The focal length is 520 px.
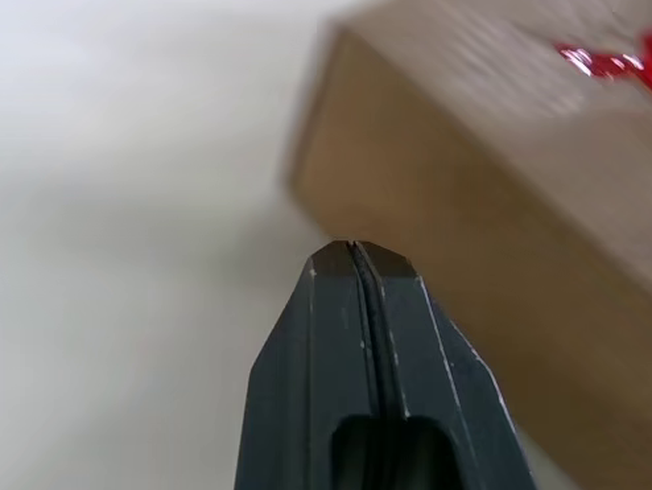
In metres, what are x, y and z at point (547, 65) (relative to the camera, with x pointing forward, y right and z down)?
(0.108, 0.046, -0.038)

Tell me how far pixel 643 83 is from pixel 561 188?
47 mm

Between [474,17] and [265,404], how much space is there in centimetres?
9.3

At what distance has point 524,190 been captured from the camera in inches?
3.48

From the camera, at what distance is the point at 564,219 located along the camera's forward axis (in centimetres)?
8.6

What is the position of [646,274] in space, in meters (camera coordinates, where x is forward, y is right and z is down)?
(0.083, 0.051, 0.005)

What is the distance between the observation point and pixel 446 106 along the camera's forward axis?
9.3cm

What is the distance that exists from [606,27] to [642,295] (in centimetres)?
7.4

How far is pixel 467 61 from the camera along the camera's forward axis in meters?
0.102

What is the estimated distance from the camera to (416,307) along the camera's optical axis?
6.9 cm

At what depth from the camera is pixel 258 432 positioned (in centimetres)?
5.8

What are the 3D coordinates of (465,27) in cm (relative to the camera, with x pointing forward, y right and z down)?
(10.8, 2.9, -4.6)

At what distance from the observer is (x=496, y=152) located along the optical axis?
0.090 m

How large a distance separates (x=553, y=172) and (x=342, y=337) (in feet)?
0.171

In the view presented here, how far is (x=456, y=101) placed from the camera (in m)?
0.094

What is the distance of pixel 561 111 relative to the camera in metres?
0.101

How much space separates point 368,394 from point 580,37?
0.102 meters
